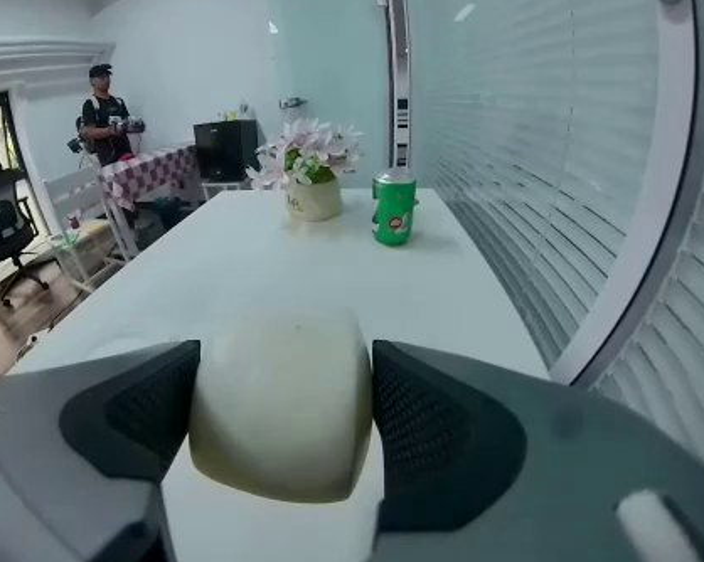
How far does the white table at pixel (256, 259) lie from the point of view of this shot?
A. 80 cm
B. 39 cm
B. 39 cm
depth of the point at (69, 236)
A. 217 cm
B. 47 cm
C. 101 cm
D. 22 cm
C. 101 cm
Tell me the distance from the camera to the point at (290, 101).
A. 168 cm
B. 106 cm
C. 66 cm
A. 168 cm
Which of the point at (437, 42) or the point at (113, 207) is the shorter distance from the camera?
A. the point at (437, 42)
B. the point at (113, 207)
A. the point at (437, 42)
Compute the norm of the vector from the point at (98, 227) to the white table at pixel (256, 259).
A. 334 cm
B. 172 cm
B. 172 cm
